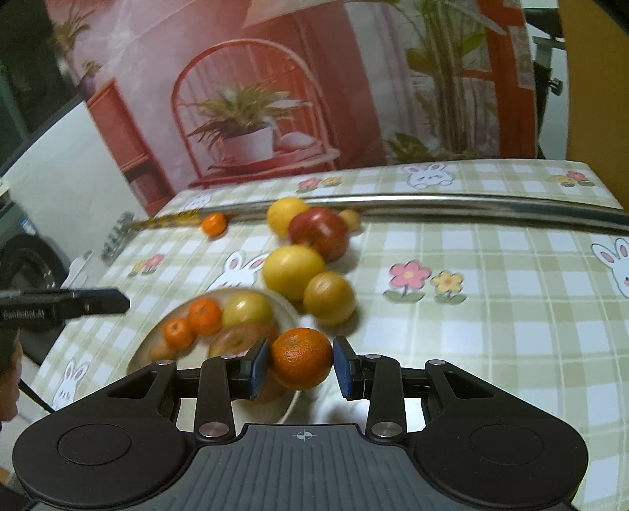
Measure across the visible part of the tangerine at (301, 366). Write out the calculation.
Actual span ≈ 3.0 cm
Edge pixels: (301, 328), (301, 390)
Span in the image = 390 − 328 = 62 px
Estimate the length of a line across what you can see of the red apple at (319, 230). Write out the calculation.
Actual span ≈ 6.2 cm
Edge pixels: (294, 217), (347, 246)
Span in the image = √((347 − 294)² + (246 − 217)²) = 60 px
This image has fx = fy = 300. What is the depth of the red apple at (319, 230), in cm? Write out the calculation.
Depth = focal length × actual span / span in the image = 300 × 6.2 / 60 = 31.0 cm
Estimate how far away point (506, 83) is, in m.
0.400
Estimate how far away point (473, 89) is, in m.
0.440
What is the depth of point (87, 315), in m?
0.188
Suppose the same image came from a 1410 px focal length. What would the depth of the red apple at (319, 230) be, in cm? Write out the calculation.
Depth = focal length × actual span / span in the image = 1410 × 6.2 / 60 = 145.7 cm
